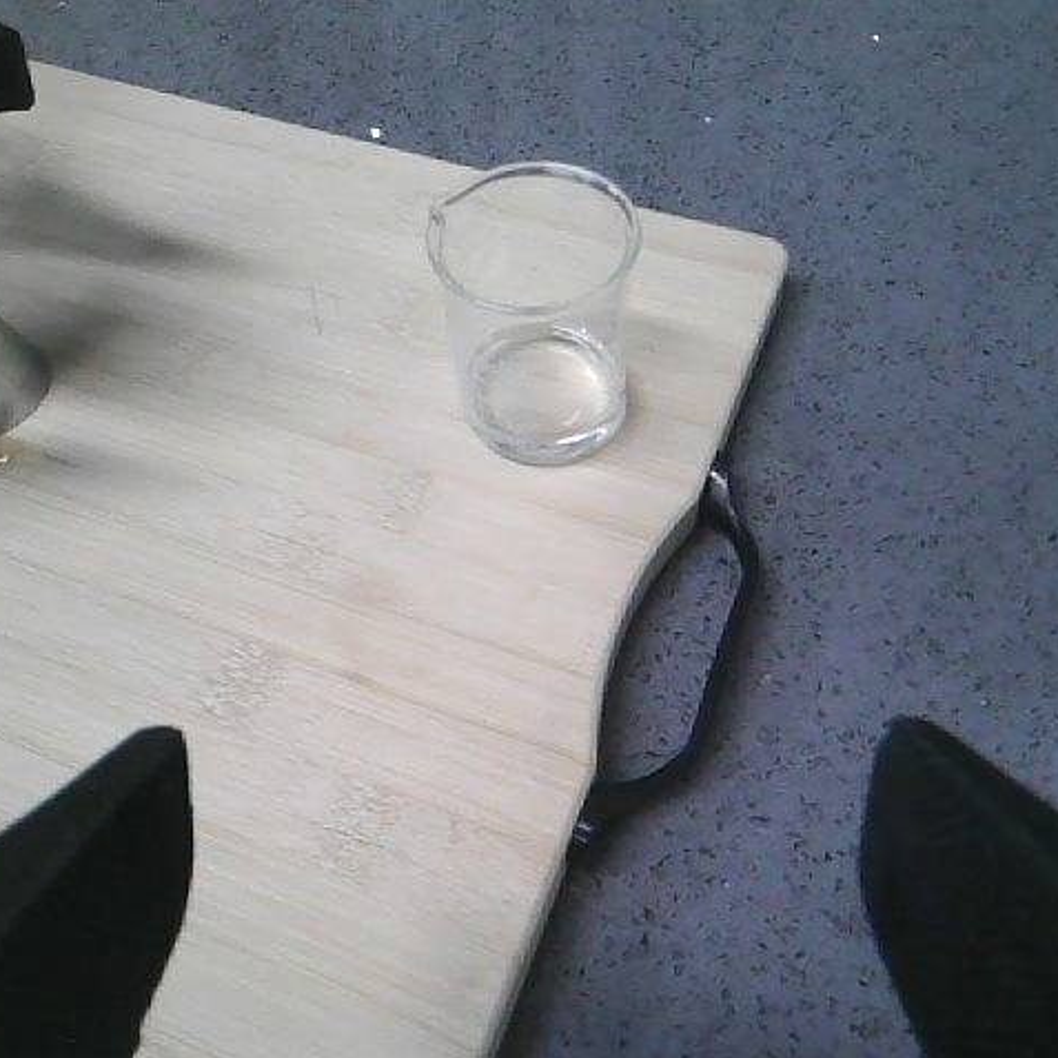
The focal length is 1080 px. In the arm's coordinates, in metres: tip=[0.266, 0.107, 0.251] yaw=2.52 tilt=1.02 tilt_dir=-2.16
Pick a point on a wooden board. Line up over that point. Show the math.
Wooden board: pixel (249, 535)
Going straight down, the gripper lands at: (589, 1040)
Offset right in the picture ≈ -0.078 m
Offset up in the picture ≈ 0.118 m
Picture right, in the arm's axes = (cos(yaw), sin(yaw)) = (cos(2.52), sin(2.52)) = (-0.813, 0.582)
Picture up, in the arm's axes = (-sin(yaw), cos(yaw)) = (-0.582, -0.813)
Move = offset right × picture right + offset up × picture up = -0.078 × (-0.813, 0.582) + 0.118 × (-0.582, -0.813) = (-0.005, -0.141) m
Goal = tip + move = (0.266, 0.107) + (-0.005, -0.141) = (0.261, -0.034) m
Distance to move = √((-0.005)² + (-0.141)²) = 0.141 m
Lined up to begin with (within 0.02 m)? 0.141 ≥ 0.02, so no
